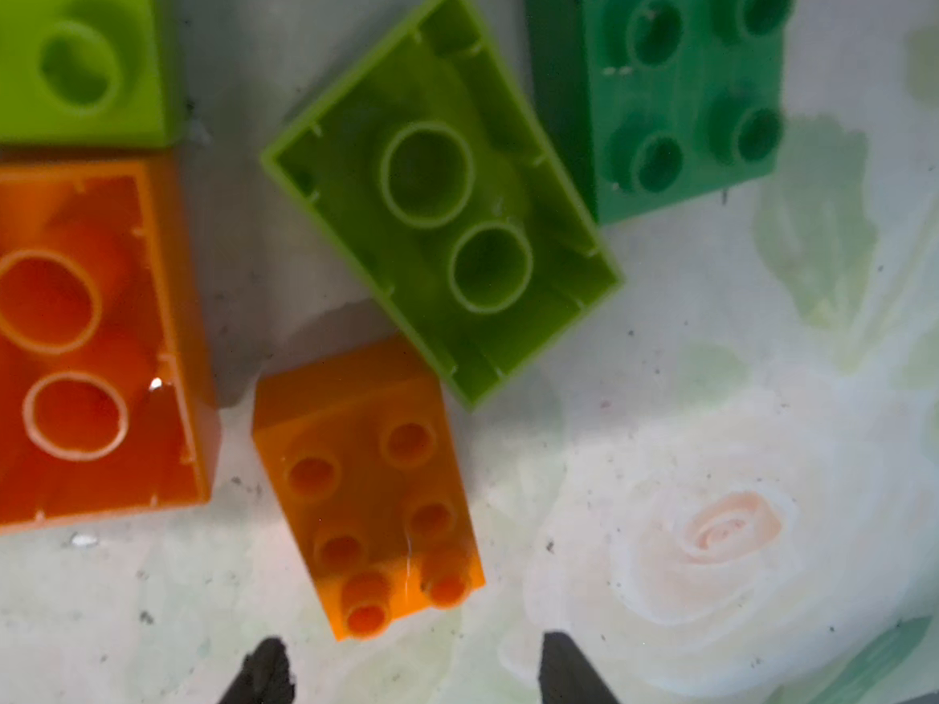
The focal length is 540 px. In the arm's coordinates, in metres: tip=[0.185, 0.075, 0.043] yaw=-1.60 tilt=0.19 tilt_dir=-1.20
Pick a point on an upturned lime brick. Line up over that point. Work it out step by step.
Upturned lime brick: at (440, 193)
Where the gripper would land: (397, 617)
Error right in the image: about 0.007 m
Error up in the image: about 0.072 m
Image right, in the arm's axes = (cos(yaw), sin(yaw)) = (cos(-1.60), sin(-1.60)) = (-0.029, -1.000)
Image up, in the arm's axes = (-sin(yaw), cos(yaw)) = (1.000, -0.029)
Move = error right * image right + error up * image up = 0.007 * (-0.029, -1.000) + 0.072 * (1.000, -0.029) = (0.072, -0.009) m
Target = tip + move = (0.185, 0.075) + (0.072, -0.009) = (0.257, 0.066) m
Distance to move = sqrt(0.072^2 + (-0.009)^2) = 0.073 m
Lined up to begin with (within 0.02 m)? 0.073 >= 0.02, so no
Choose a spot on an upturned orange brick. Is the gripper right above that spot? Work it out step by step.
Upturned orange brick: at (42, 342)
Where the gripper would land: (397, 617)
Error right in the image: about -0.048 m
Error up in the image: about 0.056 m
Image right, in the arm's axes = (cos(yaw), sin(yaw)) = (cos(-1.60), sin(-1.60)) = (-0.029, -1.000)
Image up, in the arm's axes = (-sin(yaw), cos(yaw)) = (1.000, -0.029)
Move = error right * image right + error up * image up = -0.048 * (-0.029, -1.000) + 0.056 * (1.000, -0.029) = (0.057, 0.046) m
Target = tip + move = (0.185, 0.075) + (0.057, 0.046) = (0.242, 0.121) m
Distance to move = sqrt(0.057^2 + 0.046^2) = 0.073 m
Lined up (within 0.02 m)? 0.073 >= 0.02, so no
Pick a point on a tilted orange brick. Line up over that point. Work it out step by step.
Tilted orange brick: at (368, 486)
Where the gripper would land: (397, 617)
Error right in the image: about -0.005 m
Error up in the image: about 0.026 m
Image right, in the arm's axes = (cos(yaw), sin(yaw)) = (cos(-1.60), sin(-1.60)) = (-0.029, -1.000)
Image up, in the arm's axes = (-sin(yaw), cos(yaw)) = (1.000, -0.029)
Move = error right * image right + error up * image up = -0.005 * (-0.029, -1.000) + 0.026 * (1.000, -0.029) = (0.026, 0.004) m
Target = tip + move = (0.185, 0.075) + (0.026, 0.004) = (0.211, 0.079) m
Distance to move = sqrt(0.026^2 + 0.004^2) = 0.026 m
Lined up to begin with (within 0.02 m)? 0.026 >= 0.02, so no
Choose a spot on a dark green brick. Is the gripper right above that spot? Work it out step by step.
Dark green brick: at (673, 17)
Where the gripper would land: (397, 617)
Error right in the image: about 0.037 m
Error up in the image: about 0.094 m
Image right, in the arm's axes = (cos(yaw), sin(yaw)) = (cos(-1.60), sin(-1.60)) = (-0.029, -1.000)
Image up, in the arm's axes = (-sin(yaw), cos(yaw)) = (1.000, -0.029)
Move = error right * image right + error up * image up = 0.037 * (-0.029, -1.000) + 0.094 * (1.000, -0.029) = (0.093, -0.040) m
Target = tip + move = (0.185, 0.075) + (0.093, -0.040) = (0.278, 0.035) m
Distance to move = sqrt(0.093^2 + (-0.040)^2) = 0.101 m
Lined up (within 0.02 m)? 0.101 >= 0.02, so no
